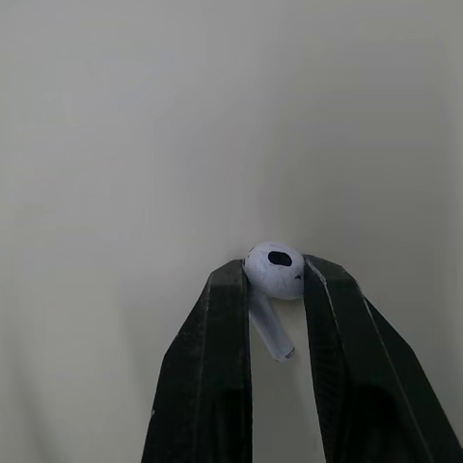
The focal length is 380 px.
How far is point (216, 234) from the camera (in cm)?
10.4
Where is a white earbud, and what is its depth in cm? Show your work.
Position in the image: (272, 264)
Edges: (270, 352), (274, 242)
Apparent size = sqrt((274 - 270)^2 + (352 - 242)^2) = 110 px
Physical size ≈ 2.9 cm
Depth = focal length * physical size / apparent size = 380 * 2.9 / 110 = 10.0 cm
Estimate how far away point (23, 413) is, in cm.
10.5
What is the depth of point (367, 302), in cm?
7.3
